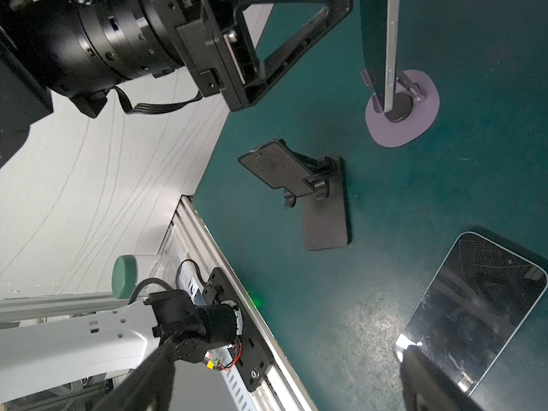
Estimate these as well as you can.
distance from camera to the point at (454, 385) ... 67 mm
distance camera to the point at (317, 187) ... 338 mm
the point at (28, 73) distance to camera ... 177 mm
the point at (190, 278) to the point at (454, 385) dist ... 573 mm
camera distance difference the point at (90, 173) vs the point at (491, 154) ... 296 mm
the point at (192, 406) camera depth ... 538 mm
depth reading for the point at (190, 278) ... 587 mm
